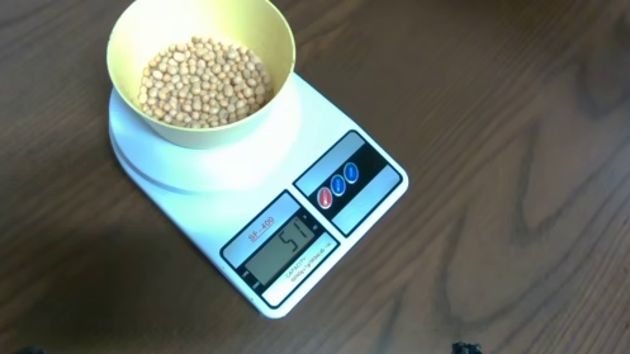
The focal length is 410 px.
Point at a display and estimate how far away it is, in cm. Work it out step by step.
Pixel: (285, 245)
Edge pixels: (254, 276), (304, 226)
Size in pixels = √((304 - 254)² + (276 - 226)²) = 71 px
Actual size ≈ 5.0 cm
Depth = focal length × actual size / size in pixels = 410 × 5.0 / 71 = 28.9 cm
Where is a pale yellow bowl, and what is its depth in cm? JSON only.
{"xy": [159, 23], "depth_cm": 28.8}
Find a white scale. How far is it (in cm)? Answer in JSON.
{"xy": [274, 198], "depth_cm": 29.3}
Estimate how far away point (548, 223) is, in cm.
31.4
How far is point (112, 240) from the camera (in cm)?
30.3
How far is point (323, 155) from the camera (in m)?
0.307
